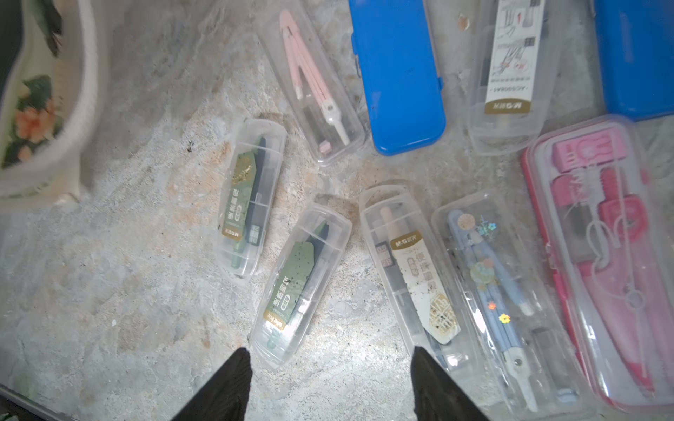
By how much, and which way, is the blue case at pixel column 391, row 32 off to the side of the gripper? Give it in millimeters. Roughly is fine.
Answer: right by 46 millimetres
Say the depth of the blue case at pixel column 391, row 32. Give it in millimeters. Roughly is fine.
Answer: 176 millimetres
